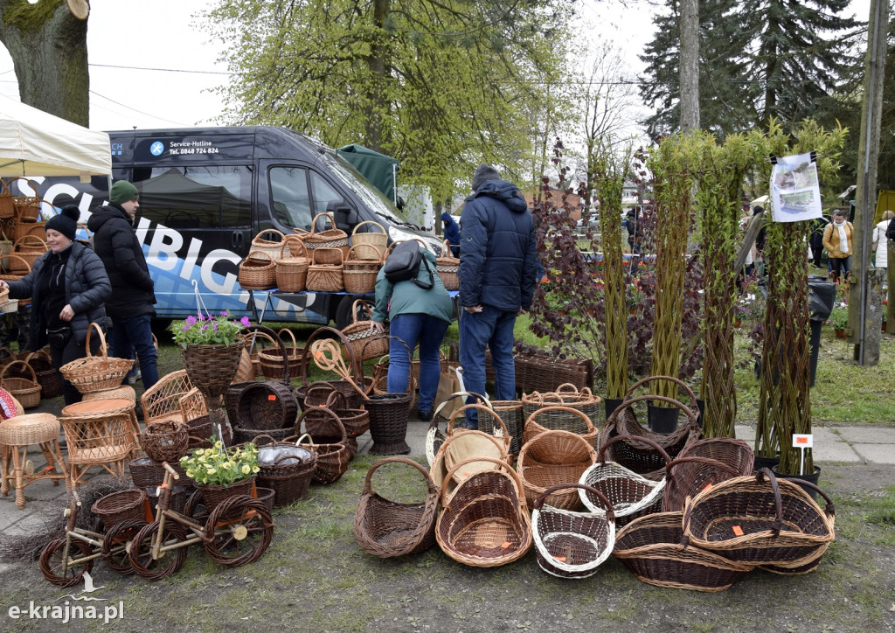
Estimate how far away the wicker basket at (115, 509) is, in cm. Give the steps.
Edges: (91, 511), (146, 497)
Physical size ~ 27.6 cm
Size in pixels = sqrt((146 - 91)**2 + (511 - 497)**2) = 57 px
Focal length ~ 690 px
Distance = focal length * physical size / size in pixels = 690 * 27.6 / 57 = 334.1 cm
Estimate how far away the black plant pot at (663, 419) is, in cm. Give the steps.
Edges: (647, 417), (678, 417)
Physical size ~ 22.0 cm
Size in pixels = 678 - 647 = 31 px
Distance = focal length * physical size / size in pixels = 690 * 22.0 / 31 = 489.7 cm
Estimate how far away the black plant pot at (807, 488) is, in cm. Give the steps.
Edges: (770, 468), (816, 496)
Physical size ~ 30.2 cm
Size in pixels = sqrt((816 - 770)**2 + (496 - 468)**2) = 54 px
Distance = focal length * physical size / size in pixels = 690 * 30.2 / 54 = 385.9 cm
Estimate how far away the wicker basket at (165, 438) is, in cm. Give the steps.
Edges: (140, 439), (189, 439)
Physical size ~ 27.1 cm
Size in pixels = 189 - 140 = 49 px
Distance = focal length * physical size / size in pixels = 690 * 27.1 / 49 = 381.6 cm
